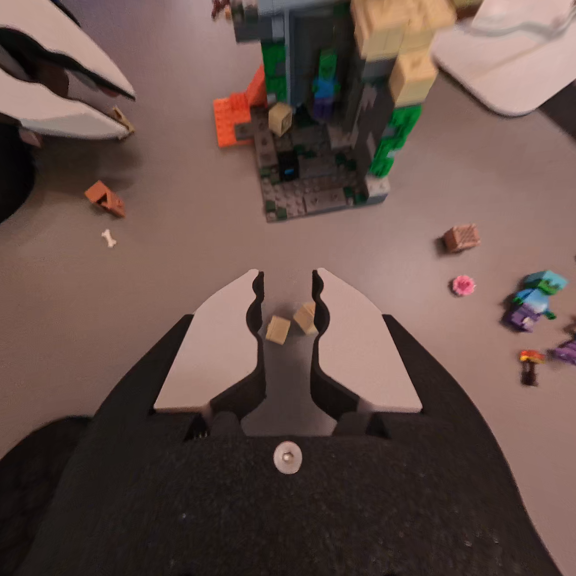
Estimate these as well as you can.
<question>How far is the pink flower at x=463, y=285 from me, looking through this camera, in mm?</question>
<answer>Roughly 178 millimetres from the viewpoint.</answer>
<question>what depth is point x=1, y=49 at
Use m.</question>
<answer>The depth is 0.155 metres.</answer>
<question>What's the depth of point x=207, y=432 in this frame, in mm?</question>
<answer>I'd estimate 67 millimetres.</answer>
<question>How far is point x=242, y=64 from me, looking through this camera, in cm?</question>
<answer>Estimated at 23.6 centimetres.</answer>
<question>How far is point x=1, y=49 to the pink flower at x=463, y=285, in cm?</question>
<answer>I'd say 34.9 centimetres.</answer>
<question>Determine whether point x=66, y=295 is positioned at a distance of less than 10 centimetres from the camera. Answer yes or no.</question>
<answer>no</answer>
